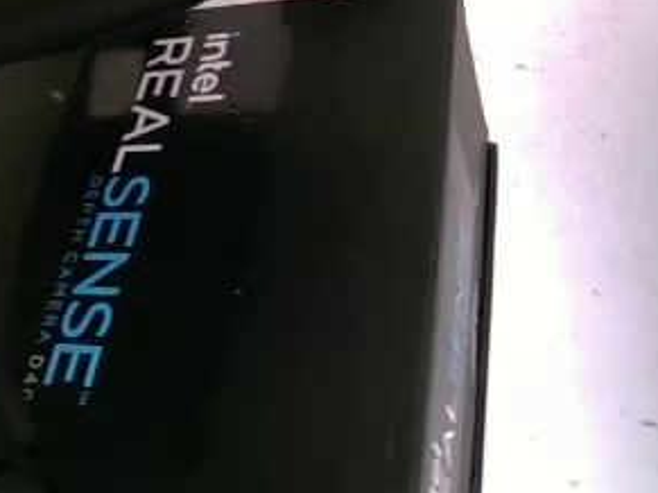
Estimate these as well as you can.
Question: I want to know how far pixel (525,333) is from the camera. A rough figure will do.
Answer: 21 cm.

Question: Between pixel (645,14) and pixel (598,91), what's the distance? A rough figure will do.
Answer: 3 cm.

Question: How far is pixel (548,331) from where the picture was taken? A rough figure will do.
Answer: 21 cm.

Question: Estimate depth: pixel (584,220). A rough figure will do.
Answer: 22 cm.

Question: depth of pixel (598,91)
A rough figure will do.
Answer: 23 cm.

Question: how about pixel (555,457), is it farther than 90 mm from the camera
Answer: Yes.

